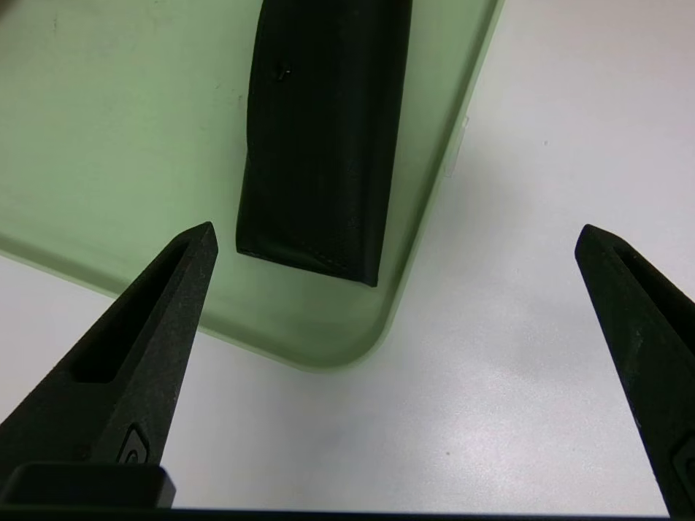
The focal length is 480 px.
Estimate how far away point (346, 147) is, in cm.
19.2
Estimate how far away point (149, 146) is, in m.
0.24
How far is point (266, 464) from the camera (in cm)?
24.2
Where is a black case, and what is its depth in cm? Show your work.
Position in the image: (320, 134)
Edge pixels: (246, 124), (396, 142)
Size in pixels = √((396 − 246)² + (142 − 124)²) = 151 px
Actual size ≈ 6.7 cm
Depth = focal length × actual size / size in pixels = 480 × 6.7 / 151 = 21.3 cm
